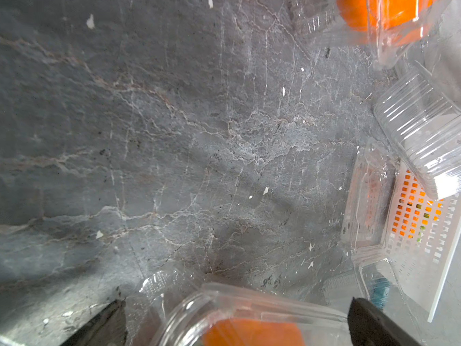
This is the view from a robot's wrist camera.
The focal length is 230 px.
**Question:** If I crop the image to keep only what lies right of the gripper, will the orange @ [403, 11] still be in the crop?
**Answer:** yes

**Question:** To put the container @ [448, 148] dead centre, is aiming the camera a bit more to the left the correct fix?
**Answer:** no

